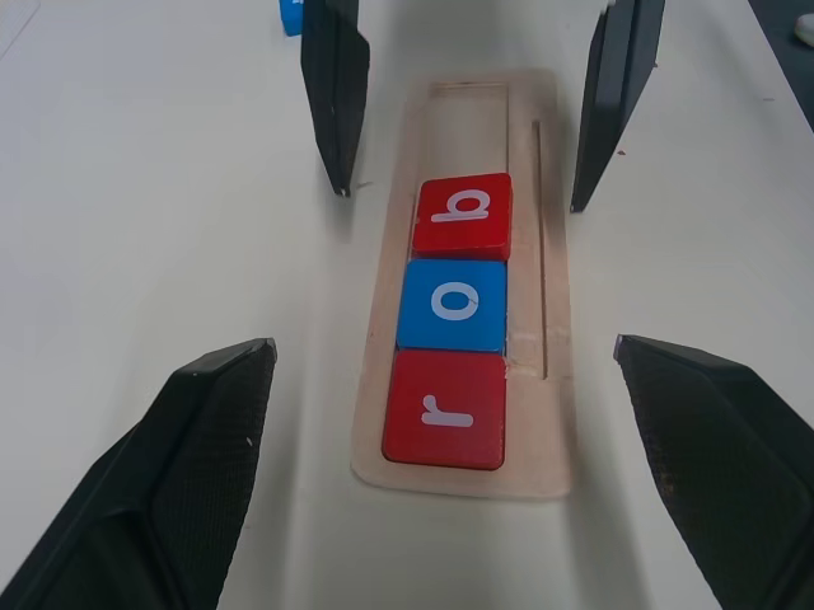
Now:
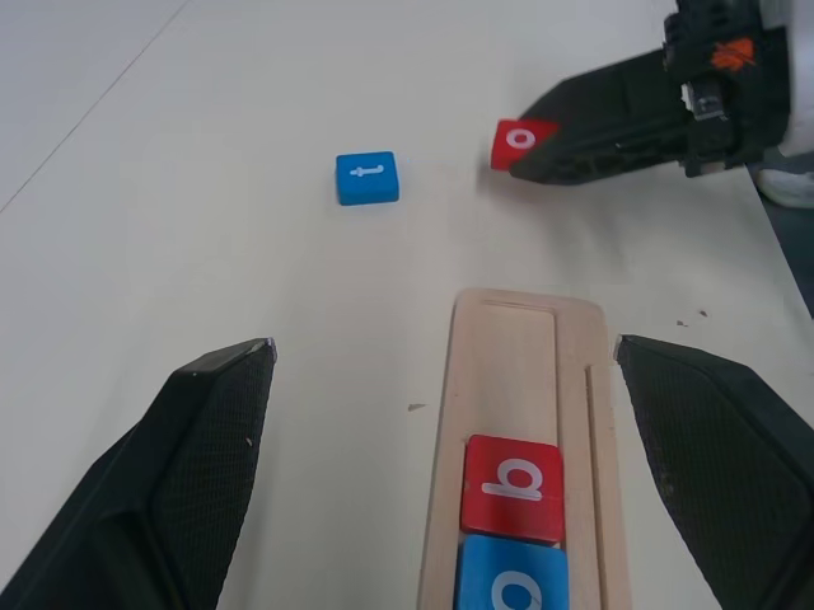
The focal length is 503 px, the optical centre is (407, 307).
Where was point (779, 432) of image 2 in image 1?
on the gripper
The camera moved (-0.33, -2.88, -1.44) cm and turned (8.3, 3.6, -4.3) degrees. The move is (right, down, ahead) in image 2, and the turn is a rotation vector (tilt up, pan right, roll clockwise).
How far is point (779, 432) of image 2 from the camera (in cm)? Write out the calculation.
Match in image 1: it moves with the camera, so can't triangulate
Depth ≈ 6.3 cm
